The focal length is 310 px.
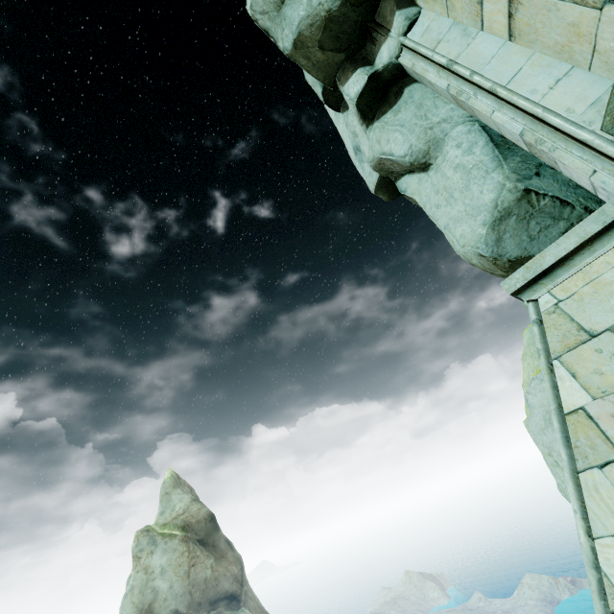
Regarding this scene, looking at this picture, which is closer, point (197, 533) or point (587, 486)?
point (587, 486)

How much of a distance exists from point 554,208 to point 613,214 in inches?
74.3

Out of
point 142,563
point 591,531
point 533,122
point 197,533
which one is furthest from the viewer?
point 197,533

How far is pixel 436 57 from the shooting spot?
13.9ft

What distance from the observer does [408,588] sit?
74688mm

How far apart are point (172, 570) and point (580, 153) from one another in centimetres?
4469

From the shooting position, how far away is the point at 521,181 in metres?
4.30

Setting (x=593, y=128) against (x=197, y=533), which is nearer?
(x=593, y=128)

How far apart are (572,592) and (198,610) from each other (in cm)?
5956

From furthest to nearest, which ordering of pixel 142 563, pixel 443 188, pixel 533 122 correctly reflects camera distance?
pixel 142 563
pixel 443 188
pixel 533 122

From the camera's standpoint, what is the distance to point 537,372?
9391mm

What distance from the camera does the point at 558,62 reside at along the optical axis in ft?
10.2

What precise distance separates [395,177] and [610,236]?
492cm

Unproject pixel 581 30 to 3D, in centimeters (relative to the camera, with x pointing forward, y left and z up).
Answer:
(275, -246, 248)

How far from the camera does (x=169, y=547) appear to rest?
3391cm

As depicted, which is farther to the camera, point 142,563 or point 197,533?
point 197,533

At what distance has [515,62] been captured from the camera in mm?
3443

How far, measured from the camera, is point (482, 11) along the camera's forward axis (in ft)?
11.9

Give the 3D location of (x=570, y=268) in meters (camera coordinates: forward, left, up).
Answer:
(2.84, -2.43, 0.36)

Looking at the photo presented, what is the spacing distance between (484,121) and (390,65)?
2.24m

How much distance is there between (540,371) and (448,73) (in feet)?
29.2

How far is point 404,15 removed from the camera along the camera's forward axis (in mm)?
4703

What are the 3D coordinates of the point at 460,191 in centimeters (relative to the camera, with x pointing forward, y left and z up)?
(499, -250, 188)
